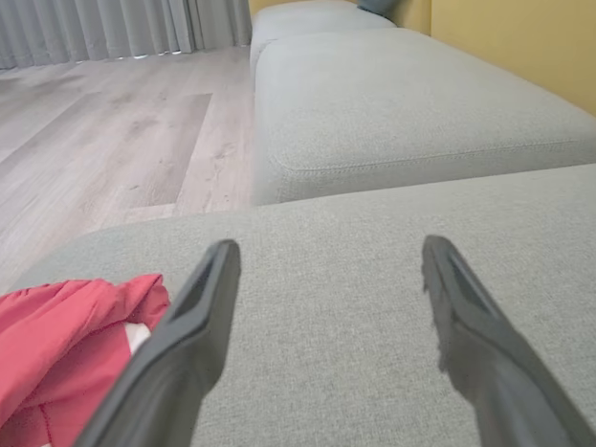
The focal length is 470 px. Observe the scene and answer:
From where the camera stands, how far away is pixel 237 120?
2.002 metres

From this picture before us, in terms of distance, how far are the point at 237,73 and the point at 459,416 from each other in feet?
9.183

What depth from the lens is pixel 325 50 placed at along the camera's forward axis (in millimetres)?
1234

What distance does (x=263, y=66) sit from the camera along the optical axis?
1327mm

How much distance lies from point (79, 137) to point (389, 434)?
6.716 feet

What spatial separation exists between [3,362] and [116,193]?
1.283 meters

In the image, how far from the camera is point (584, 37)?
2.580 ft

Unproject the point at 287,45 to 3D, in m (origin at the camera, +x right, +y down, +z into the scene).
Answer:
(-0.030, -0.543, 1.417)

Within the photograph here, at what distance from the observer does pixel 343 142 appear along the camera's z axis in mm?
694

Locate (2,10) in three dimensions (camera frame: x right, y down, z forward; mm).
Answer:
(-2141, -1550, 3426)

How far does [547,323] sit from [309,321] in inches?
6.14

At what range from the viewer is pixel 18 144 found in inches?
78.58

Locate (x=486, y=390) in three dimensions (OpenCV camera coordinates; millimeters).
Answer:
(29, 26, 72)

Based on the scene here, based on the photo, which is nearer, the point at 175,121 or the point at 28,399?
the point at 28,399

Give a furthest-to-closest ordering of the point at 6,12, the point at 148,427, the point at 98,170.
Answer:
the point at 6,12 → the point at 98,170 → the point at 148,427

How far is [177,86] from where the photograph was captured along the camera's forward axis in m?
2.636

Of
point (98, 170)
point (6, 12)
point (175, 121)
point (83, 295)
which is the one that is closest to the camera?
point (83, 295)

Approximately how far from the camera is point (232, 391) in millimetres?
282

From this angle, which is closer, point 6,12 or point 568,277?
point 568,277

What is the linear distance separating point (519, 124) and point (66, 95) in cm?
264.0

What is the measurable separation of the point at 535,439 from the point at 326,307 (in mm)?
276

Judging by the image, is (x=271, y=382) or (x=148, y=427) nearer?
(x=148, y=427)

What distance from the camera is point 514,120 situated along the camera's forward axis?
0.701m
